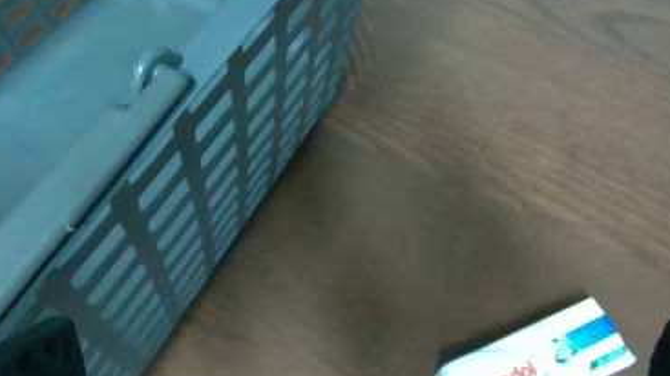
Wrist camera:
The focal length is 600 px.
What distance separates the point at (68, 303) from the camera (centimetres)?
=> Approx. 20.8 centimetres
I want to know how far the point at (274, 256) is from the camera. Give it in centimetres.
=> Approx. 45.3 centimetres
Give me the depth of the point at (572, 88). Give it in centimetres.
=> Approx. 54.0 centimetres
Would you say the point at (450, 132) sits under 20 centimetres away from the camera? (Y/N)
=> N
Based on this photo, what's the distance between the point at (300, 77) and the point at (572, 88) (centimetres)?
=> Approx. 31.4 centimetres
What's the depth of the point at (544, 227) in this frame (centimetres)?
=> Approx. 47.2 centimetres
